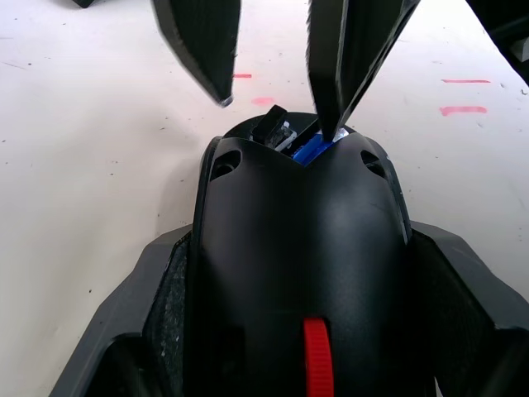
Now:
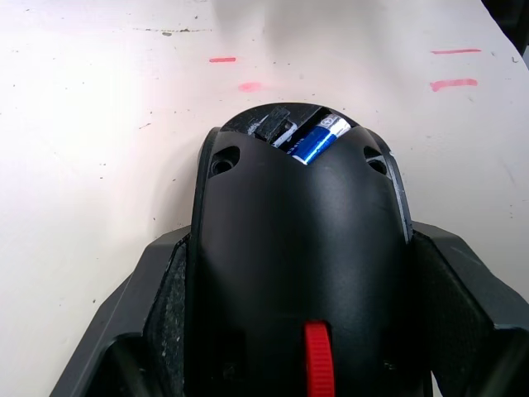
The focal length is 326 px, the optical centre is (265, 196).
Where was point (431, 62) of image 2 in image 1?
[441, 89]
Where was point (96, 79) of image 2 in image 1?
[118, 86]
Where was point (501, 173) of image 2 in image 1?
[510, 196]
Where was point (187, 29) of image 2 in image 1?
hidden
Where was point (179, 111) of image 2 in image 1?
[194, 118]
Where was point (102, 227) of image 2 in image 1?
[107, 219]
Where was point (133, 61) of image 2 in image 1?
[155, 72]
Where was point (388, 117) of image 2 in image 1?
[396, 137]
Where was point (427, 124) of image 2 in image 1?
[436, 145]
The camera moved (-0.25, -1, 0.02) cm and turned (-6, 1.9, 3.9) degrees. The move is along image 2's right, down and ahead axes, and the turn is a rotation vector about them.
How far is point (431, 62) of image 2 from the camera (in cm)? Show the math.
Same point in image 1: (441, 89)
Lens distortion: small
With the camera's turn undone = (441, 89) rotated by (6, -1.9, -3.9) degrees = (425, 40)
Disparity in y = 40 - 62 = -22 px
Pixels from centre = 40 - 196 = -156 px
Depth = (focal length × move down - pixels from centre × move ahead) / disparity = (326 × (-1) - (-156) × 0.02) / (-22) = (-326 - (-3.12)) / (-22) = -322.88 / (-22) = 14.7 cm
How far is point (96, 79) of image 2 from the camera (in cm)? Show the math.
Same point in image 1: (118, 86)
Lens distortion: small
With the camera's turn undone = (118, 86) rotated by (6, -1.9, -3.9) degrees = (90, 56)
Disparity in y = 56 - 79 = -23 px
Pixels from centre = 56 - 196 = -140 px
Depth = (focal length × move down - pixels from centre × move ahead) / disparity = (326 × (-1) - (-140) × 0.02) / (-23) = (-326 - (-2.8)) / (-23) = -323.2 / (-23) = 14.1 cm
